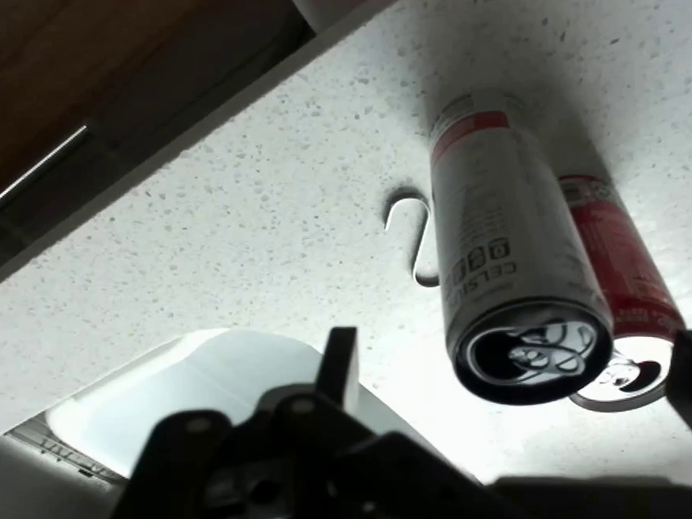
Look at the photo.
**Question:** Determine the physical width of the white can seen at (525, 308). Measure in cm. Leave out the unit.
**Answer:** 5.2

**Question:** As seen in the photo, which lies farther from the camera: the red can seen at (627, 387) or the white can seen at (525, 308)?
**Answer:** red can

